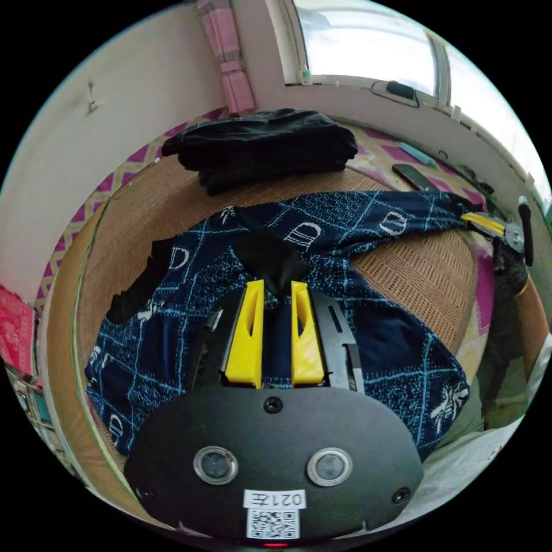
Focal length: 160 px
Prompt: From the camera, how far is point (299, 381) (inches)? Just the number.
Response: 2.4

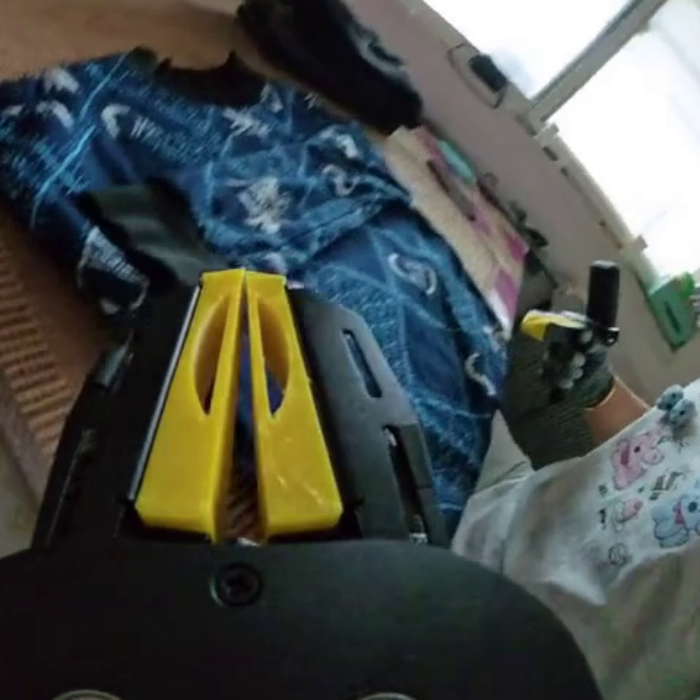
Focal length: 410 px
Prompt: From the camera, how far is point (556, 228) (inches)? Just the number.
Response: 55.6

